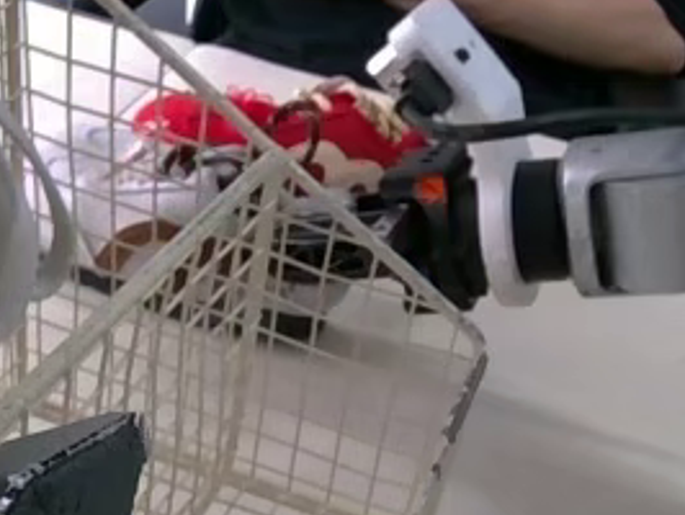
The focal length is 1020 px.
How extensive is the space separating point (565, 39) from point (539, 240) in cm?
69.8

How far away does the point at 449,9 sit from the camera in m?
0.380

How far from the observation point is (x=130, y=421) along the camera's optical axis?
0.324 feet

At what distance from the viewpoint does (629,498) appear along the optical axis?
0.388 metres

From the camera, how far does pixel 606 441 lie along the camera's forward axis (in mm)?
418

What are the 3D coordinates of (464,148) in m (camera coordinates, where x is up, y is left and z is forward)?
(0.040, -0.046, 0.380)

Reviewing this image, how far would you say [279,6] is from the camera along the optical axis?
39.83 inches

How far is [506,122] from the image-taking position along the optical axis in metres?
0.364

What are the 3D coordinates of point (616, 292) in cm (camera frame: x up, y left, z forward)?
(-1.3, -10.4, 38.1)

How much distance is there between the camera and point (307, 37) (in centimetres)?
98.0

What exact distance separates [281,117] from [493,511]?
230 millimetres

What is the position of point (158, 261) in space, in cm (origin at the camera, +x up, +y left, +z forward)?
(-0.1, 3.4, 19.4)

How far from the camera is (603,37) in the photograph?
1.023 metres

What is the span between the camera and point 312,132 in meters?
0.500
